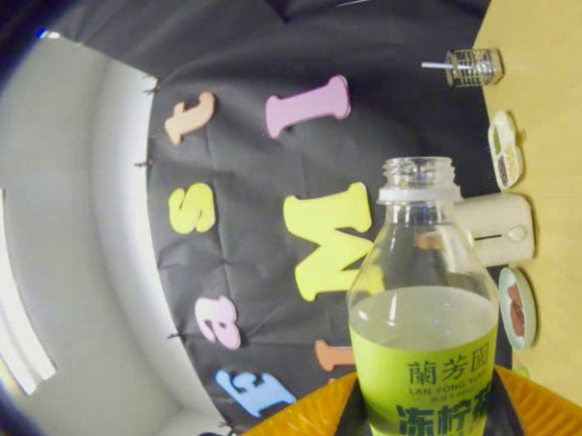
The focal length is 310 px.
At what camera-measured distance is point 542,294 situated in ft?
1.394

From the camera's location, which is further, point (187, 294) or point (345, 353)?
point (187, 294)

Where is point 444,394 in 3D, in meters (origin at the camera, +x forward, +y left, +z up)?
(0.083, -0.048, -0.073)

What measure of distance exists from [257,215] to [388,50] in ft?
2.297

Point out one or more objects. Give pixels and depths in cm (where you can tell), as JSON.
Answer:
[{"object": "cream box-like holder", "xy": [503, 229], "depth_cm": 43.3}, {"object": "small divided dish", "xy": [506, 148]}, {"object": "clear uncapped bottle", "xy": [424, 325]}, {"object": "small round dish", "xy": [517, 308]}]

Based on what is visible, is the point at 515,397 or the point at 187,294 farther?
the point at 187,294

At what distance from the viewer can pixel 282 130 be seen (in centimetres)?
94.1

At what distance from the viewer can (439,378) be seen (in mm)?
84

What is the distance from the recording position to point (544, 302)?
0.412m

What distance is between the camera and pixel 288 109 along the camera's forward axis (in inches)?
36.54

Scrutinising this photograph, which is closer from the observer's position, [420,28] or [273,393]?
[420,28]

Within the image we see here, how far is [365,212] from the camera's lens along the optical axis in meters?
0.843

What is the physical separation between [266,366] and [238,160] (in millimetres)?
847

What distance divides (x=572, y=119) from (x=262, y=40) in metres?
1.060

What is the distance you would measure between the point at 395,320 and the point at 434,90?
0.836 metres

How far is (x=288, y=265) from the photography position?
96.9 cm

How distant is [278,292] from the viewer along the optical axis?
1.003 m

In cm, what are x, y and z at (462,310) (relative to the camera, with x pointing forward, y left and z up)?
(8.8, -5.5, -3.6)
